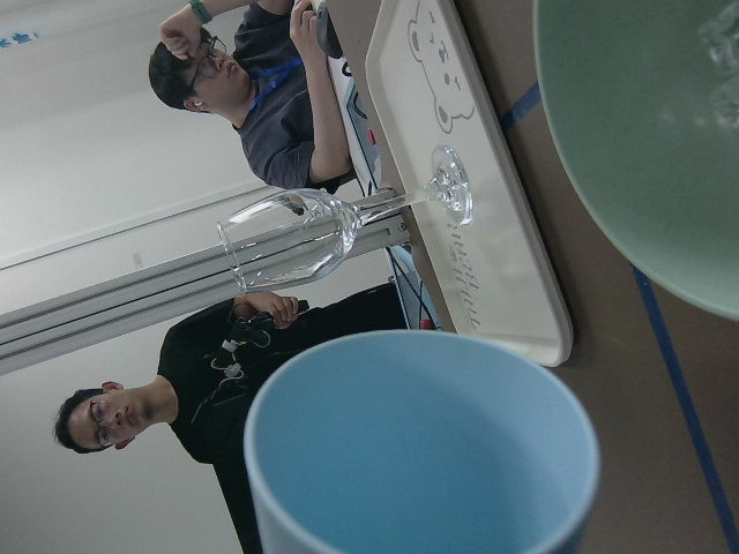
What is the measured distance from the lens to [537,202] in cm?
33.7

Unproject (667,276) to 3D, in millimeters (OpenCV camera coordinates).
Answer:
(90, -1, 162)

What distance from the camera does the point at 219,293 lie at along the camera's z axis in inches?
23.69

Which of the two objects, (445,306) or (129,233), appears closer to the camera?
(445,306)

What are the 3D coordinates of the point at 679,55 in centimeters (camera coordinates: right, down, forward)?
(10.4, -7.6, 18.1)

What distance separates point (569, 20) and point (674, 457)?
0.234 metres

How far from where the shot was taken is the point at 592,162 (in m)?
0.190

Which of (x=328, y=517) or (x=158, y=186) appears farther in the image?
(x=158, y=186)

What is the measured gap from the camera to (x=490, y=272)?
1.460ft

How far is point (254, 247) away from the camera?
1.333 ft

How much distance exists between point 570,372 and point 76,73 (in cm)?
274.1

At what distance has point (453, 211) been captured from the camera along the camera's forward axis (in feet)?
1.534

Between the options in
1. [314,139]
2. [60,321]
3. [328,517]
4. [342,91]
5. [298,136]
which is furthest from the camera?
[298,136]

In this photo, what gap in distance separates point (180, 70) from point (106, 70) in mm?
1347

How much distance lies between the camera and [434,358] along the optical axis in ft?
0.560

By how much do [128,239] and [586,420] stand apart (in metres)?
2.569

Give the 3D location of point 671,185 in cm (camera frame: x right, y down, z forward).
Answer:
(10.3, -3.3, 18.4)

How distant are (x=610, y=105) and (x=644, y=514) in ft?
0.895

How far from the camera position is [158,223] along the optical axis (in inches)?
96.30

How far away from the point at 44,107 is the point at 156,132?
0.500 meters

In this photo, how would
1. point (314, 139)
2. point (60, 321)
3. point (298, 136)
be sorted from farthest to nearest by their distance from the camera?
point (298, 136) → point (314, 139) → point (60, 321)

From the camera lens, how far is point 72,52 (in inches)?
96.44

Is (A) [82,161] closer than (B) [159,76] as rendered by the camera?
No
